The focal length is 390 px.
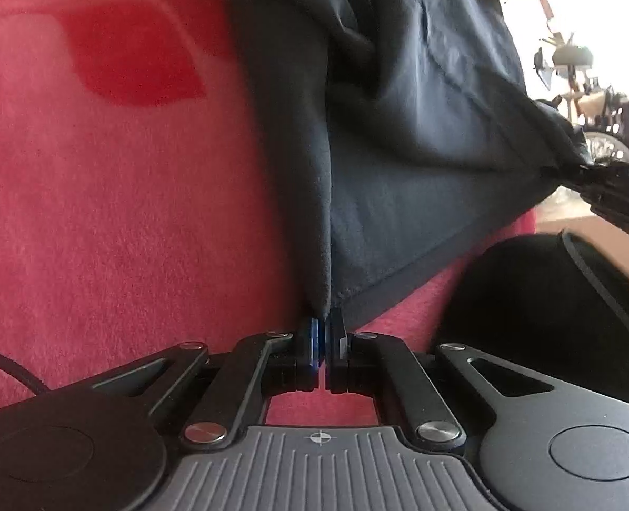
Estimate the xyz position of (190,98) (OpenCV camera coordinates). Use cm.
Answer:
(-4.3, -5.3, 12.3)

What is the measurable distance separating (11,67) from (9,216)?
0.149 ft

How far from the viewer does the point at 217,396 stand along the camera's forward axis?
7.4 cm

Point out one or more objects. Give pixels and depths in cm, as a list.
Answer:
- dark grey garment [389,79]: 15.8 cm
- pink blanket [57,195]: 9.4 cm

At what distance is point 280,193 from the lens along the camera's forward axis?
13.8 cm

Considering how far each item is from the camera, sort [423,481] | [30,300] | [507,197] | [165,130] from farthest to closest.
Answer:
[507,197] → [165,130] → [30,300] → [423,481]

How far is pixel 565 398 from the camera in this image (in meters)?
0.07

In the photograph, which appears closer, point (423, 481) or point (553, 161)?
point (423, 481)

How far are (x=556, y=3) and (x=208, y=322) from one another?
297.6 centimetres

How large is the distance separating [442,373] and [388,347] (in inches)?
0.63

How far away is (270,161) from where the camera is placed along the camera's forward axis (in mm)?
137

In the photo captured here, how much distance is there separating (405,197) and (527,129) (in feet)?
0.44

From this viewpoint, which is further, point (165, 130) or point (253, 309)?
point (253, 309)

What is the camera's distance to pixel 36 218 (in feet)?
0.30

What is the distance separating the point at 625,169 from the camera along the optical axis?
0.689 feet

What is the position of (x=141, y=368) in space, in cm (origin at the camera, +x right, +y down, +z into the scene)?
(-3.9, 2.6, 8.1)

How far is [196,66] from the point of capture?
124 millimetres

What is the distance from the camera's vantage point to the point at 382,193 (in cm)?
17.9
